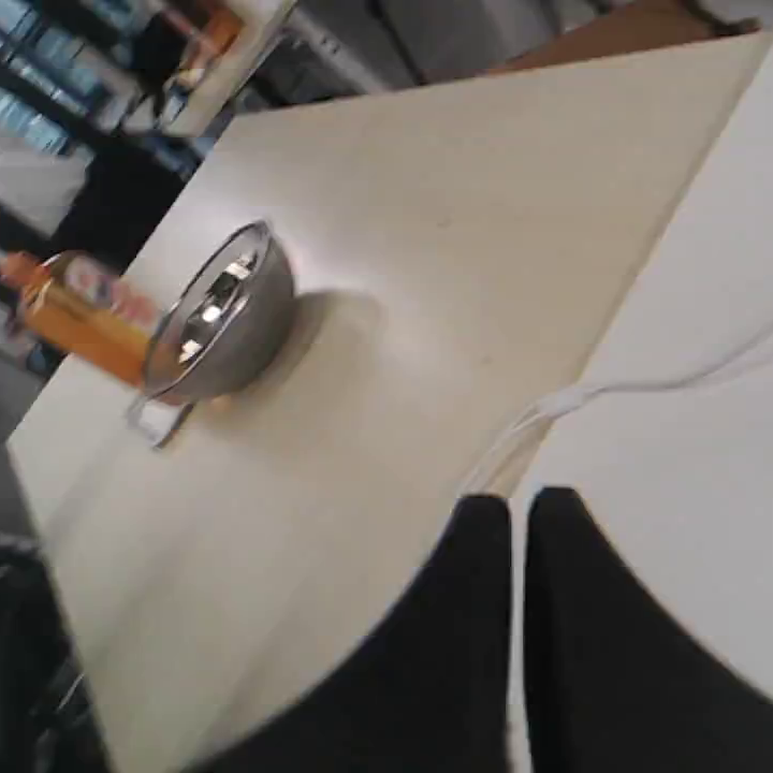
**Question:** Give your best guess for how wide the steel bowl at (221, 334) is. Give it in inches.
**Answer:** 8.0 in, roughly.

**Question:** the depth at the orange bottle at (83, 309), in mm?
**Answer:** About 1144 mm.

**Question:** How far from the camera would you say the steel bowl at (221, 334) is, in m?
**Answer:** The depth is 1.014 m.

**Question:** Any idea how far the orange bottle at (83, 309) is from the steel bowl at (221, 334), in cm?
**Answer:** That's roughly 23.9 cm.

